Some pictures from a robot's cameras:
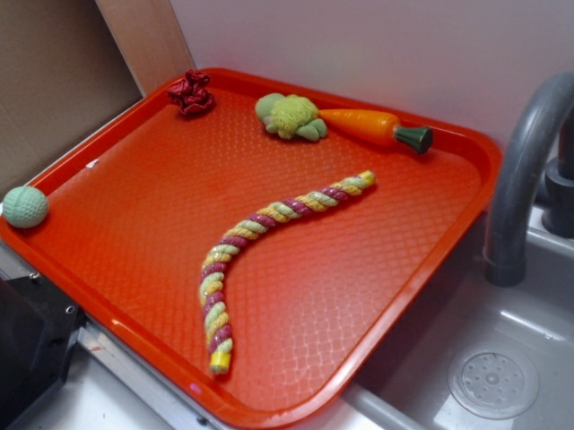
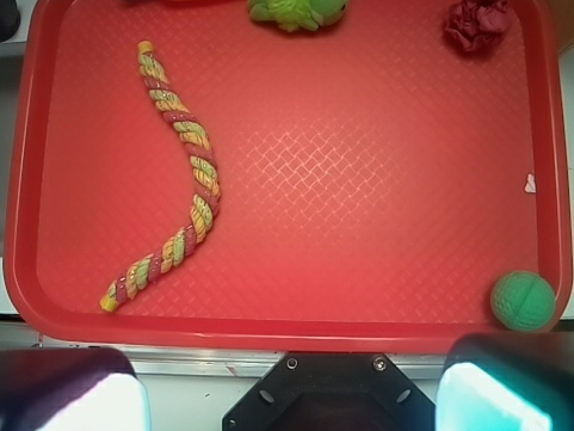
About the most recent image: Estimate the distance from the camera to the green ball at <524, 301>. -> It's roughly 27.2 centimeters from the lens.
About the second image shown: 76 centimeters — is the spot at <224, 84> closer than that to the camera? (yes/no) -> Yes
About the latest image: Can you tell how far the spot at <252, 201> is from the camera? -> The spot at <252, 201> sits about 30.1 centimeters away.
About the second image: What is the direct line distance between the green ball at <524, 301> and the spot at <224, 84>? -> Roughly 27.5 centimeters.
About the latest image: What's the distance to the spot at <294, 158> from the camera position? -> Close to 30.6 centimeters.
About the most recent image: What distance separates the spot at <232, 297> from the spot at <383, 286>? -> Estimated: 11.4 centimeters.
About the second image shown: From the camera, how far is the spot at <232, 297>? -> The depth is 29.1 centimeters.
